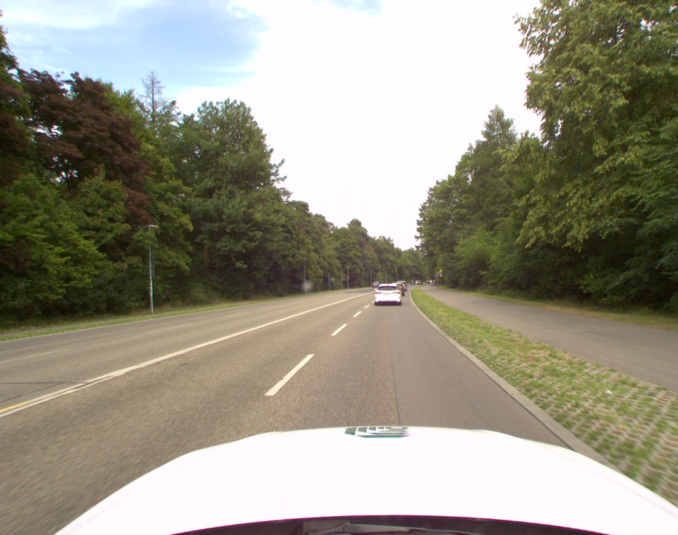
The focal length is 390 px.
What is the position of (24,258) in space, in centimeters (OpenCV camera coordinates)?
(-1261, -33, 1690)

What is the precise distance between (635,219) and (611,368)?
562 inches

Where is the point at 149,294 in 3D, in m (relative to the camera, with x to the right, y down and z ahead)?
(-11.33, 1.67, 24.64)

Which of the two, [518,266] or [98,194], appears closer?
[98,194]

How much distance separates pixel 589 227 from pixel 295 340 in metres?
12.0

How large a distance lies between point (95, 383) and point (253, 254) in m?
33.7

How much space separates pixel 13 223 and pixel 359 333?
14425mm

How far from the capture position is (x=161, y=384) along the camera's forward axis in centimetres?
609

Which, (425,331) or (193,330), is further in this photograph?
(193,330)

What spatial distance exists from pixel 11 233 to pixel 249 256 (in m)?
26.4

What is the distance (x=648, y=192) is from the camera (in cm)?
1126

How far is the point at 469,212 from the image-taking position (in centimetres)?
4865

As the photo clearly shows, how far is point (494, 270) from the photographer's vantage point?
117ft

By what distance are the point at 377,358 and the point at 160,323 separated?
11.6m

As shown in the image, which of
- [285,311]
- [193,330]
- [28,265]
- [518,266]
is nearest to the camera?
[193,330]

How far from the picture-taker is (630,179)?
13.4 metres

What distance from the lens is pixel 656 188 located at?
13.3 m

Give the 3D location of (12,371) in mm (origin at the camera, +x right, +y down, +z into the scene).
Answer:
(-5814, 1863, 7467)

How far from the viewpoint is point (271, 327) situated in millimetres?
13682

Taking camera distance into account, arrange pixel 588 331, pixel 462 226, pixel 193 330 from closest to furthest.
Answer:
pixel 588 331 → pixel 193 330 → pixel 462 226

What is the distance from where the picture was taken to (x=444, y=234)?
51611mm

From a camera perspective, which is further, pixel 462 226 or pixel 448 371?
pixel 462 226

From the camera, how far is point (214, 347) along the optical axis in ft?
31.3
